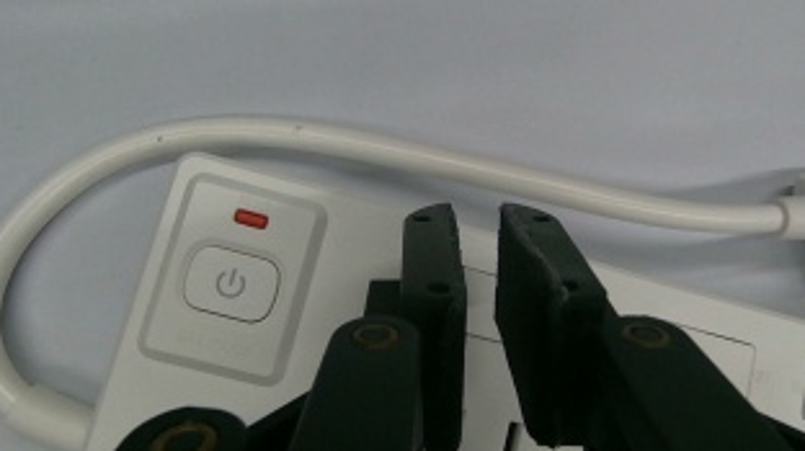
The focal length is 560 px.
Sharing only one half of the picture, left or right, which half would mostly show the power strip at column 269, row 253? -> left
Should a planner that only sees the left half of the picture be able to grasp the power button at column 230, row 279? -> yes
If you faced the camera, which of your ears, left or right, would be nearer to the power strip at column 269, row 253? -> right
